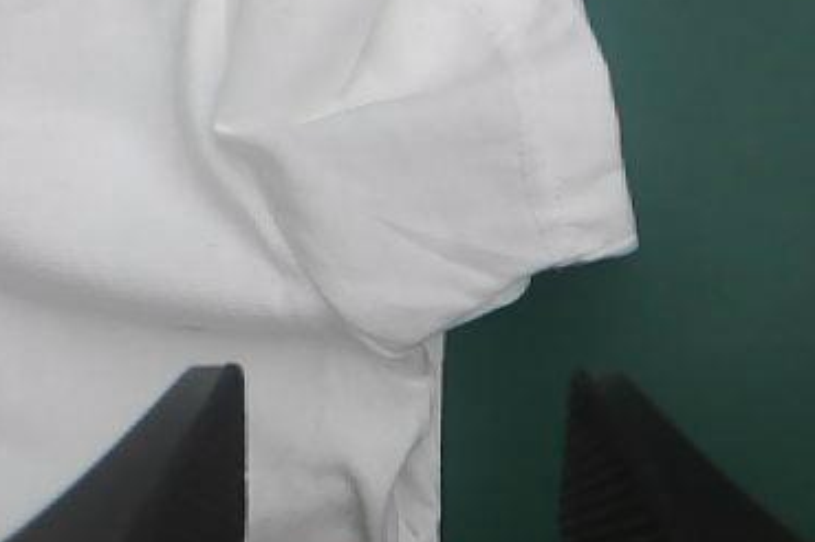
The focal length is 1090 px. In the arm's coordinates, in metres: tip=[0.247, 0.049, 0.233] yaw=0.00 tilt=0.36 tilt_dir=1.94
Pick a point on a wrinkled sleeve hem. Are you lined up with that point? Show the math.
Wrinkled sleeve hem: pixel (450, 201)
Going straight down, the gripper lands at: (469, 290)
Gap right in the image ≈ -0.005 m
Gap up in the image ≈ 0.020 m
Image right, in the arm's axes = (cos(yaw), sin(yaw)) = (cos(0.00), sin(0.00)) = (1.000, 0.000)
Image up, in the arm's axes = (-sin(yaw), cos(yaw)) = (0.000, 1.000)
Move = gap right × image right + gap up × image up = -0.005 × (1.000, 0.000) + 0.020 × (0.000, 1.000) = (-0.005, 0.020) m
Target = tip + move = (0.247, 0.049) + (-0.005, 0.020) = (0.242, 0.069) m
Distance to move = √((-0.005)² + 0.020²) = 0.021 m
Lined up (within 0.02 m)? 0.021 ≥ 0.02, so no
